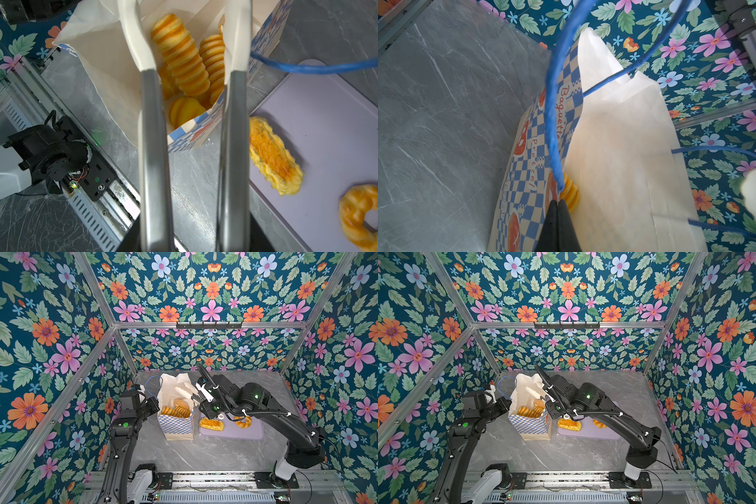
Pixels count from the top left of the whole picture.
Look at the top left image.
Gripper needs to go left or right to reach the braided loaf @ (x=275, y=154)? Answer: Right.
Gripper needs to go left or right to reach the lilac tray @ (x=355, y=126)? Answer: Right.
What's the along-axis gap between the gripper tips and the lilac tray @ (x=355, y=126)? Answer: 0.249 m.
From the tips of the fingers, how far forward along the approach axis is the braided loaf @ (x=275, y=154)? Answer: 0.208 m.
